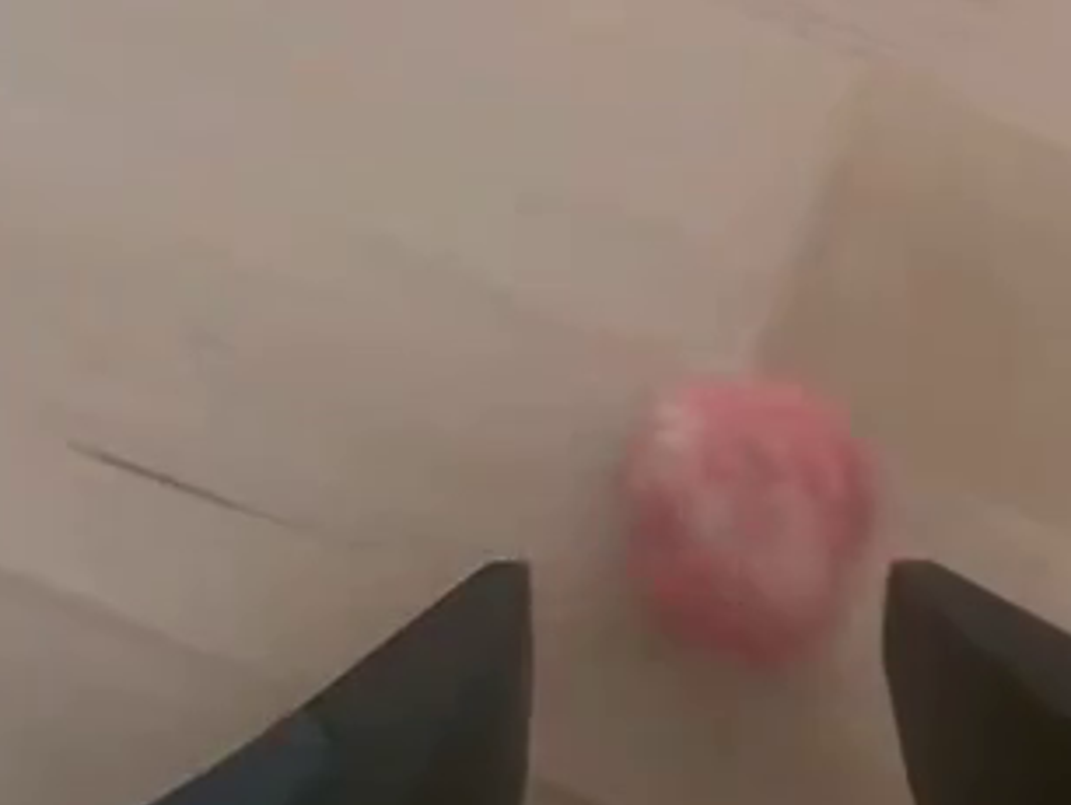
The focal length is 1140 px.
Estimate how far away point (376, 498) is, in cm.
12.6
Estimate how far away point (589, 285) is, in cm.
13.6
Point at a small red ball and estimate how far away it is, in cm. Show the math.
Position in the image: (750, 509)
Opposite edges: (701, 645), (789, 383)
Apparent span = sqrt((789 - 701)**2 + (645 - 383)**2) = 276 px
Real span ~ 3.2 cm
Depth = focal length * real span / apparent span = 1140 * 3.2 / 276 = 13.2 cm
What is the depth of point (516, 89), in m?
0.140
